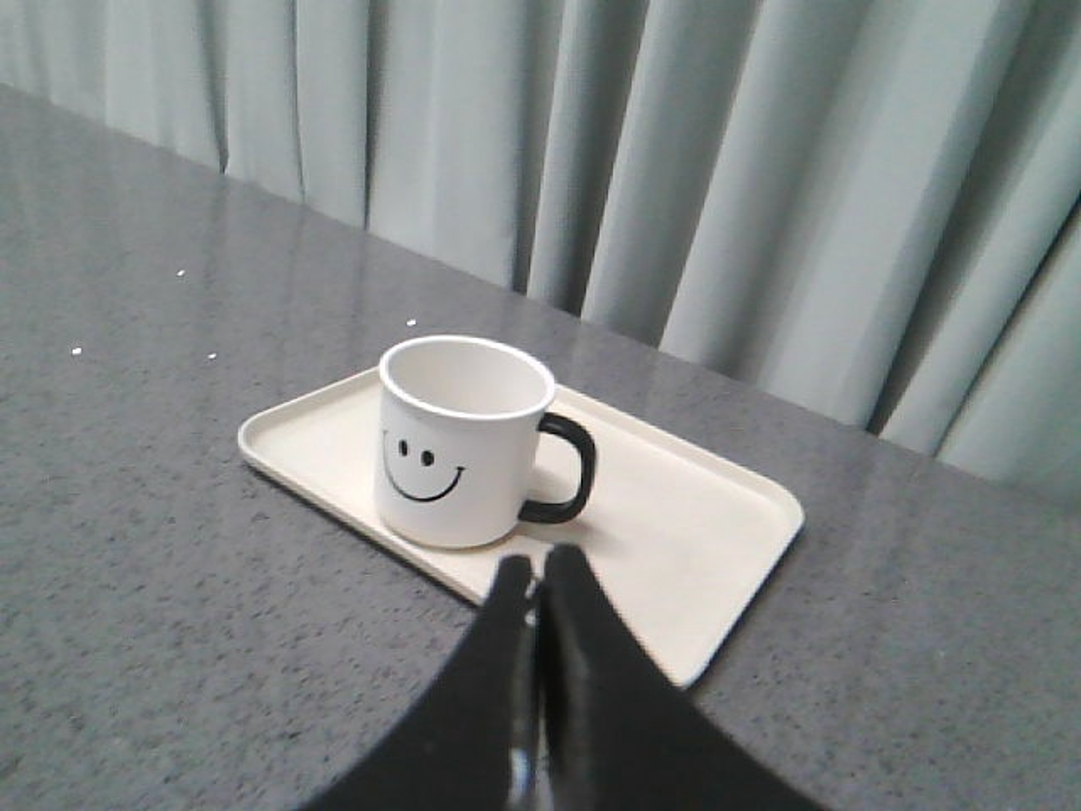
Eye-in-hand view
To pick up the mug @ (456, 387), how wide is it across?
Around 11.1 centimetres
